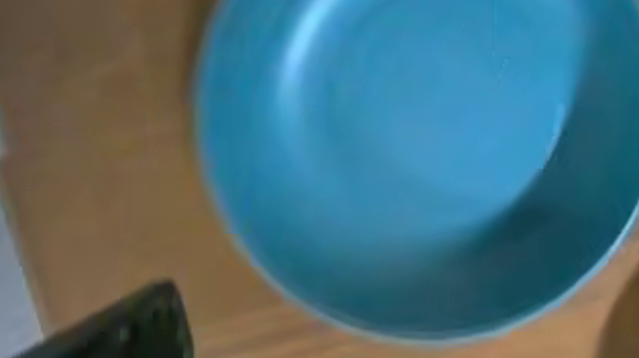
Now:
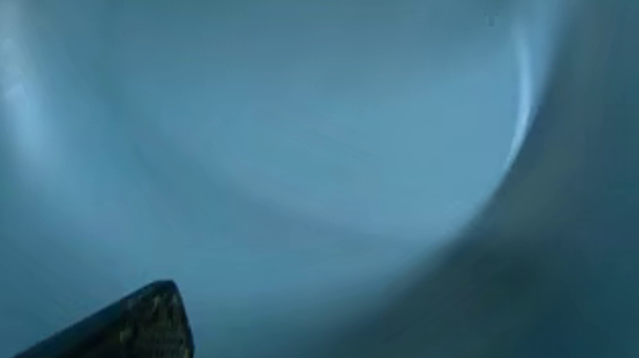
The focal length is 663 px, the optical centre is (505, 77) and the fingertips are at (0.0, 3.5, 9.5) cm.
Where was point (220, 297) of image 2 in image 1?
[383, 236]
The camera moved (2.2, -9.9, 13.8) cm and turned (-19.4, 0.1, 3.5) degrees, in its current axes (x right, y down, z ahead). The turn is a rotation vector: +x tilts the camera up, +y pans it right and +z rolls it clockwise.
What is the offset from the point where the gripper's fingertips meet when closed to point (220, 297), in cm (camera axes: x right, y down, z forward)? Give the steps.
Match in image 1: (383, 236)
Lens distortion: small
Corrected for the turn = (383, 236) rotated by (19.4, -0.1, -3.5) degrees = (388, 15)
Disparity in y = 15 - 297 = -282 px
Pixels from centre = 15 - 77 = -62 px
Depth = (focal length · move down - pixels from centre · move ahead) / disparity = (663 · (-9.9) - (-62) · 13.8) / (-282) = (-6563.7 - (-855.6)) / (-282) = -5708.1 / (-282) = 20.2 cm
Right of the camera = (x - centre x) · depth / focal length = (220 - 505) · 20.2 / 663 = -8.7 cm
Down from the camera = (y - centre y) · depth / focal length = (297 - 77) · 20.2 / 663 = 6.7 cm
Offset = (right, down, depth) - fingertips = (-8.7, 6.7, 20.2) - (0.0, 3.5, 9.5) = (-8.7, 3.2, 10.7) cm
Between the fingers? no
